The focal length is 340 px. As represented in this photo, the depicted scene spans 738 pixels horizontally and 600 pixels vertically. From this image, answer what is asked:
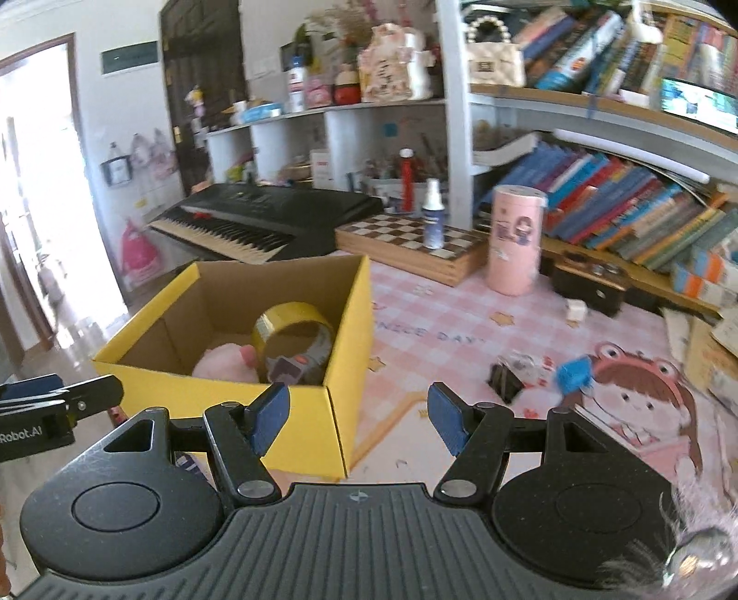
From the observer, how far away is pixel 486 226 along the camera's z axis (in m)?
0.641

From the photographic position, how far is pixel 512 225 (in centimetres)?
45.9

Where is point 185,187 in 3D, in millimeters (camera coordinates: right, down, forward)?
(-1302, -914, 2297)

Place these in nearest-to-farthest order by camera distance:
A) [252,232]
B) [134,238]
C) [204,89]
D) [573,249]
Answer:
[573,249] < [252,232] < [204,89] < [134,238]

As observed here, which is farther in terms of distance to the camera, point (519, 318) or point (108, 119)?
point (108, 119)

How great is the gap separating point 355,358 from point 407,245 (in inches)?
13.06

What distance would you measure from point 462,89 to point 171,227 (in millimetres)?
999

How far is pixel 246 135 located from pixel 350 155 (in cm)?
74.0

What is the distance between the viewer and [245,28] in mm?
1166

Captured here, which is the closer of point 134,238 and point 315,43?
point 315,43

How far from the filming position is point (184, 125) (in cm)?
194.5

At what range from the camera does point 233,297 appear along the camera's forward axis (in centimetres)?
44.4

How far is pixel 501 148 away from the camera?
55.6 cm

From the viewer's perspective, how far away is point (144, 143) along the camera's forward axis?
6.454 ft

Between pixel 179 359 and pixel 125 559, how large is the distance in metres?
0.408

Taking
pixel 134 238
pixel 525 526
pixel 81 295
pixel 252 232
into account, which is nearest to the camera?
pixel 525 526

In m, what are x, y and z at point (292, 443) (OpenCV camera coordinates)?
(-0.050, 0.108, 0.254)

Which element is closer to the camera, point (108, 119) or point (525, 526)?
point (525, 526)

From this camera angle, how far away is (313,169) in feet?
3.331

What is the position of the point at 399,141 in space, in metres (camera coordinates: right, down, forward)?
(0.133, -0.511, 0.977)

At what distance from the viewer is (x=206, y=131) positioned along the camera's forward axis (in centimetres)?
174.8

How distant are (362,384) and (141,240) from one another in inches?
96.88

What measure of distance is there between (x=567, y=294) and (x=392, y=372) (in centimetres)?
32.5
